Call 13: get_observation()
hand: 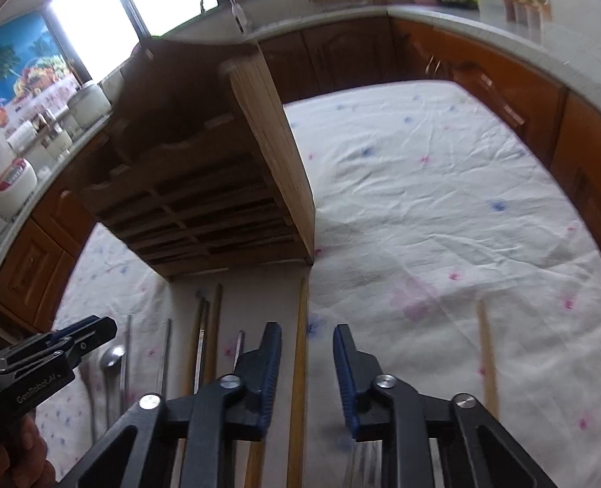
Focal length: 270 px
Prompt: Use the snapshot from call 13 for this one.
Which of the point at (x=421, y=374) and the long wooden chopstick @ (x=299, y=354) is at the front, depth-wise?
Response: the point at (x=421, y=374)

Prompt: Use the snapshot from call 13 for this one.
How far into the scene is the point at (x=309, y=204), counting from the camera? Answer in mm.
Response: 197 millimetres

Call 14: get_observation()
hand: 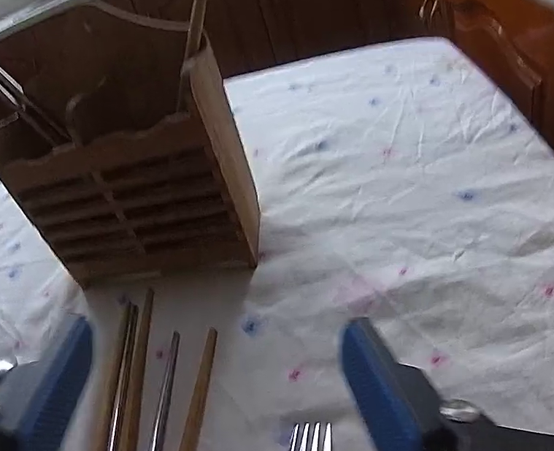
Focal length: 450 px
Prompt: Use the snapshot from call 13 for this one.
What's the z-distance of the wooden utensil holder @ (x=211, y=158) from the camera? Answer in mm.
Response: 120 millimetres

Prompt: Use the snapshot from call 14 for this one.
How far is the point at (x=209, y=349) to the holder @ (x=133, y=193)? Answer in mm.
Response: 101 millimetres

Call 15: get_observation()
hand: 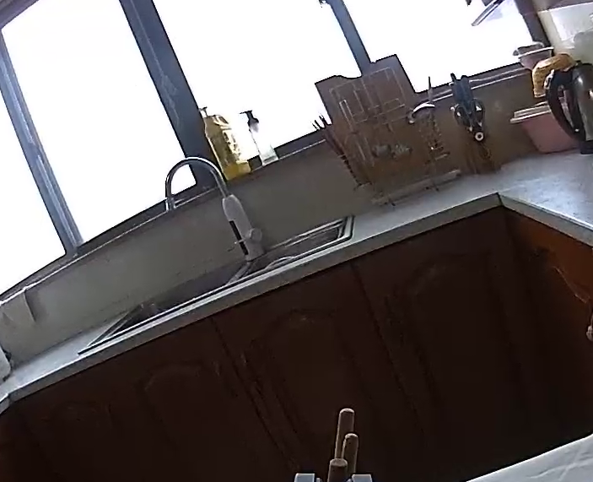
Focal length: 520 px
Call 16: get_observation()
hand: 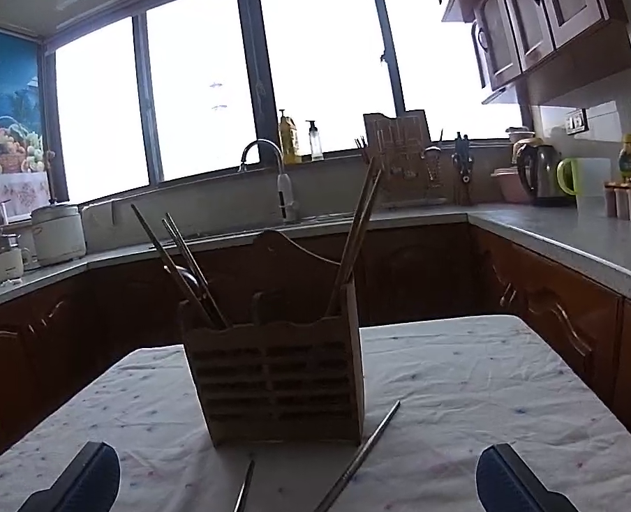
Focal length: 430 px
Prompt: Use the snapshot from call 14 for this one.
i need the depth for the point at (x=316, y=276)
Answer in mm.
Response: 274 millimetres

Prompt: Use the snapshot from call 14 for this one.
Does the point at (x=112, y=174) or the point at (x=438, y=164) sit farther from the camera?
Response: the point at (x=438, y=164)

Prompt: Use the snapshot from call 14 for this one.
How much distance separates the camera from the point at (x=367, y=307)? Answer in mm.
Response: 250 millimetres

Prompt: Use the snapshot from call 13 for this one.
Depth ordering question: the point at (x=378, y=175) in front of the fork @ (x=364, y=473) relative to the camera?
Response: no

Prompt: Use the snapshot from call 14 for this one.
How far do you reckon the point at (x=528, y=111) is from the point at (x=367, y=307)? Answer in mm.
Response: 401 millimetres

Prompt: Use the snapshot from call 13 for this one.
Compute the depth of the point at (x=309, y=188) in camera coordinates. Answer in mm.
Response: 205 millimetres

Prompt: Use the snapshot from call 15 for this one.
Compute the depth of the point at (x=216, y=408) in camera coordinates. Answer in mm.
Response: 1236 millimetres

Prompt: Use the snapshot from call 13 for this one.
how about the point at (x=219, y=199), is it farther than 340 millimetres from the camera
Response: no

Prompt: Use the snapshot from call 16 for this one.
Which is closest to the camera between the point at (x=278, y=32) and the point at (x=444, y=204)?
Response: the point at (x=444, y=204)

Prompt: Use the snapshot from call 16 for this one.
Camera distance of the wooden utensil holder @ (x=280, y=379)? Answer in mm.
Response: 335 millimetres

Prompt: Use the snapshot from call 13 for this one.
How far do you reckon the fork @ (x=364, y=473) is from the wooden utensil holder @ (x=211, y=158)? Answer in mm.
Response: 178 millimetres

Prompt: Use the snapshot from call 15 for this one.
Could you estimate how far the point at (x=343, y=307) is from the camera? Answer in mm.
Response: 1150 millimetres

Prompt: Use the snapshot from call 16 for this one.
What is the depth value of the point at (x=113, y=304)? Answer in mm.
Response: 1536 millimetres

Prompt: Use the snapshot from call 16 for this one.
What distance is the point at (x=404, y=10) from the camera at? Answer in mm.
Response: 1891 millimetres

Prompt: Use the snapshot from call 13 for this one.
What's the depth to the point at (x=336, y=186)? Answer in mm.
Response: 227 millimetres

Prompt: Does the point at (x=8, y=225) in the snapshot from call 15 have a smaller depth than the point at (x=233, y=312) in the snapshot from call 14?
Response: no

